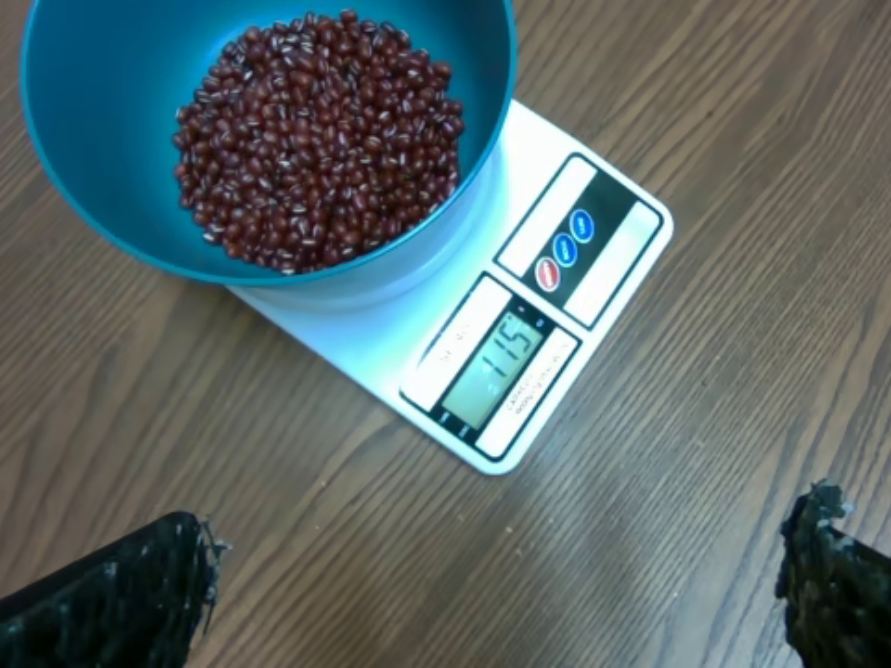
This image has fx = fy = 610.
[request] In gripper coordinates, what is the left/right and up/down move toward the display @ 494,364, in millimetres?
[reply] left: 4 millimetres and down: 58 millimetres
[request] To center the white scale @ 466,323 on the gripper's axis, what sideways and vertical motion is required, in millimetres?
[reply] left: 16 millimetres and down: 42 millimetres
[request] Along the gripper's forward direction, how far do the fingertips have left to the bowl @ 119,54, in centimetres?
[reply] 18.5 centimetres
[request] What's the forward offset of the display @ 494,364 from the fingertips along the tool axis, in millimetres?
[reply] 166 millimetres
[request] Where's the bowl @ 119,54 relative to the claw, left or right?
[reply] left
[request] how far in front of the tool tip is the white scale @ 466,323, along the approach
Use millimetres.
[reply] 174 millimetres
